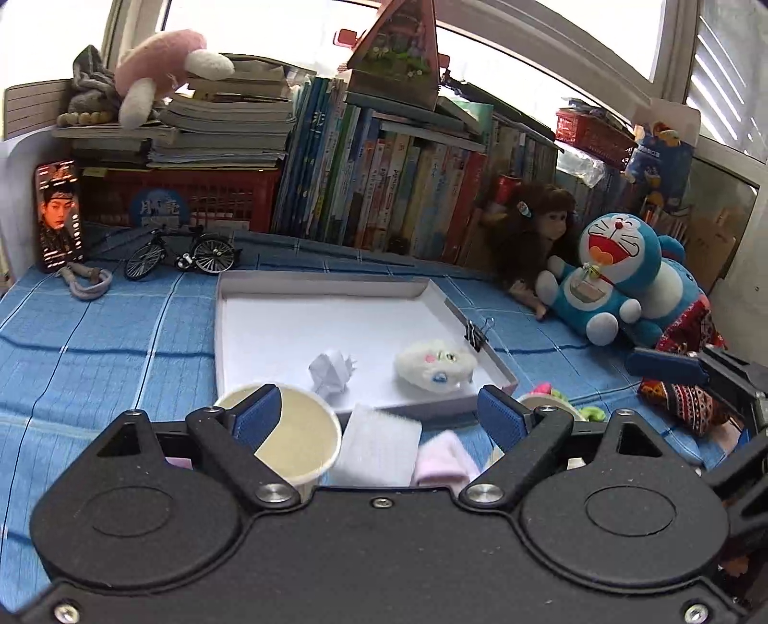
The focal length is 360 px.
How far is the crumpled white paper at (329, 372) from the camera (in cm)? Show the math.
Real size ≈ 4.0 cm
Edges: (313, 360), (347, 386)
Size in the image = √((347 - 313)² + (386 - 360)²) = 43 px
Distance = focal length · real size / size in the image = 360 · 4.0 / 43 = 33.5 cm
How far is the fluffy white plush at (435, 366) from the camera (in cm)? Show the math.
Real size ≈ 8.2 cm
Edges: (394, 361), (474, 371)
Size in the image = √((474 - 394)² + (371 - 361)²) = 81 px
Distance = focal length · real size / size in the image = 360 · 8.2 / 81 = 36.4 cm
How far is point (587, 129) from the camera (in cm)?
66.1
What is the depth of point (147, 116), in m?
0.360
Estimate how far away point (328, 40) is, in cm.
58.1
